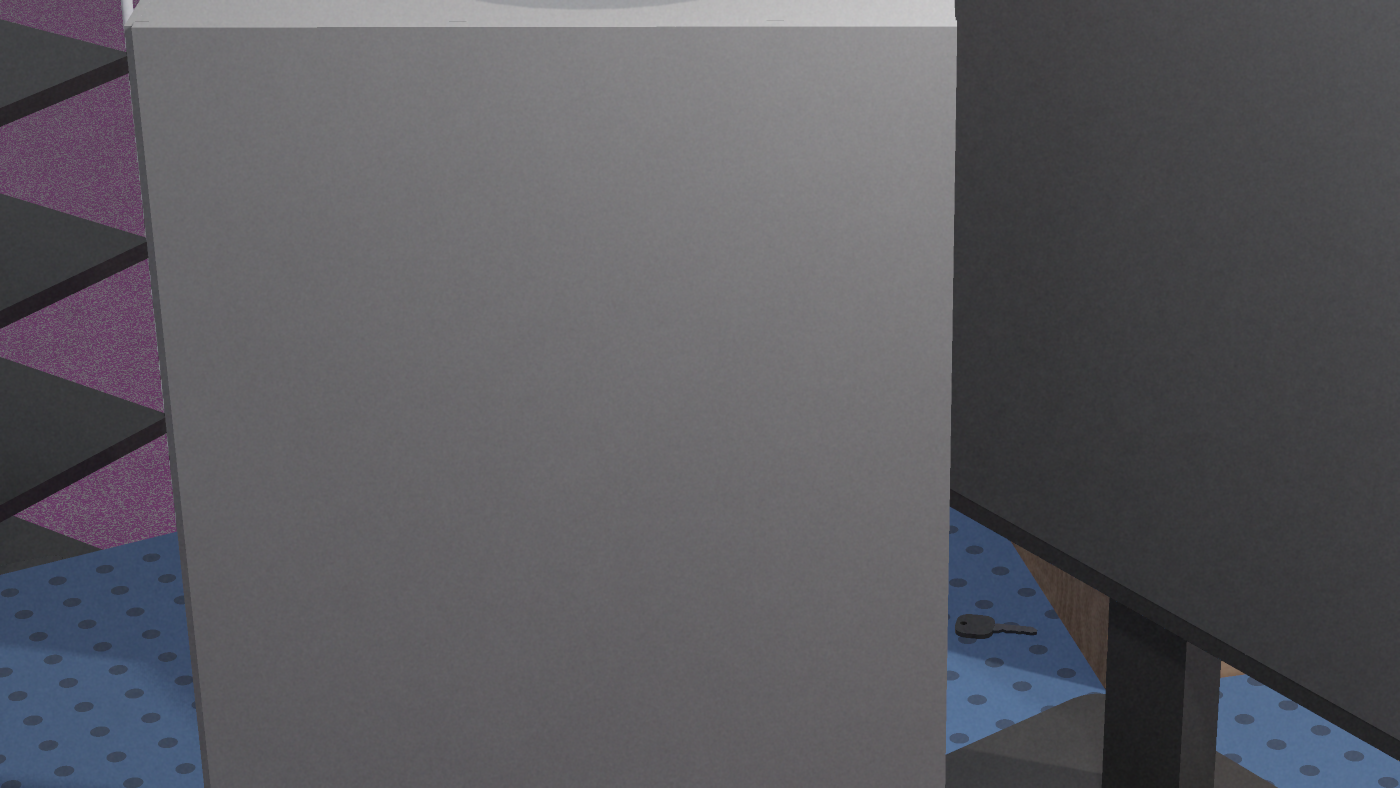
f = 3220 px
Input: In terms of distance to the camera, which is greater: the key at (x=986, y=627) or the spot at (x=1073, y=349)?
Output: the key at (x=986, y=627)
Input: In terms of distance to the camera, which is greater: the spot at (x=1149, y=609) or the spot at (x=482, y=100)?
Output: the spot at (x=1149, y=609)
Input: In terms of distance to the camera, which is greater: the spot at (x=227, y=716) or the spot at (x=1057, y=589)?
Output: the spot at (x=1057, y=589)
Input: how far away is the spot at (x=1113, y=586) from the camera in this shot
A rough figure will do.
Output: 1.6 m
